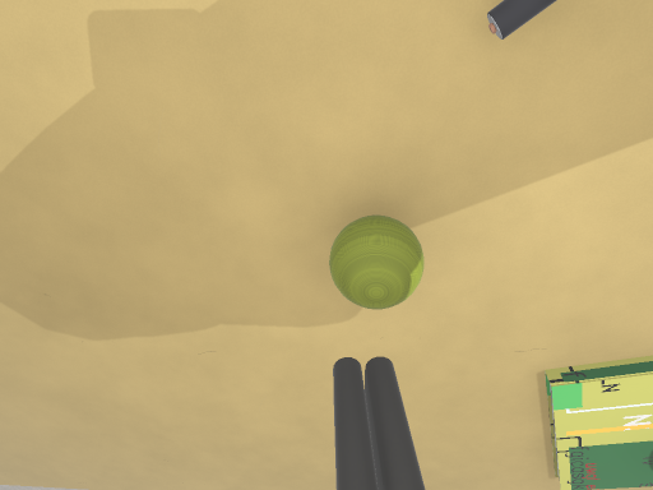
More than 300mm between the camera and the ball at 376,262? Reply YES or NO.

NO

Find the real distance, not the image one, between the spot at 440,438 and the ball at 376,262.

Approximately 206mm

How far is the spot at 73,481 from where the picture was taken?

Approximately 405mm

How far off is the spot at 17,332 from whoever took this picture?

Approximately 266mm

Tell me the distance from the viewpoint to the spot at 602,396.

Approximately 226mm

Estimate, in the real 3D scene, the distance from the spot at 555,309 to the spot at 634,180.

Approximately 77mm

